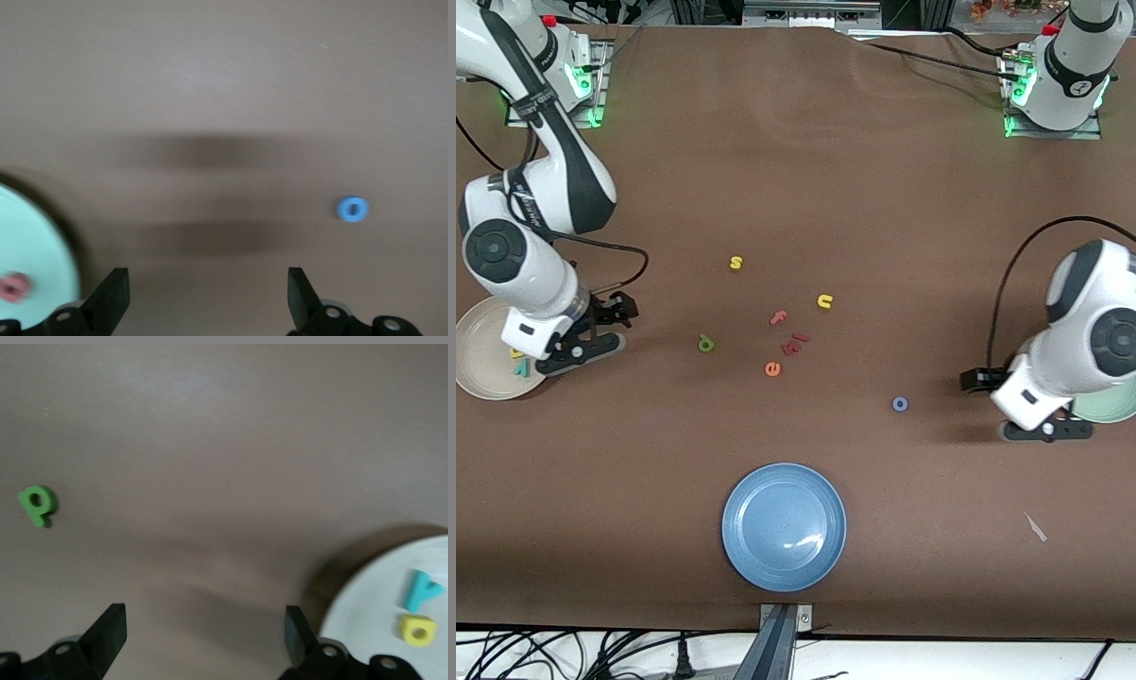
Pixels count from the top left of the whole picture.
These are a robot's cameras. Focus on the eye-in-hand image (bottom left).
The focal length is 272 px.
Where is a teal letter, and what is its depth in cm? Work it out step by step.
Location: (421, 590)
Edges: (405, 609), (430, 579)
Size in the image = √((430 - 405)² + (609 - 579)²) = 39 px
Real size ≈ 3.2 cm
Distance from the camera = focal length · real size / size in the image = 272 · 3.2 / 39 = 22.3 cm
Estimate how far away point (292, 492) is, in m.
0.217
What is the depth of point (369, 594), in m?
0.224
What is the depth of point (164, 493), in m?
0.222
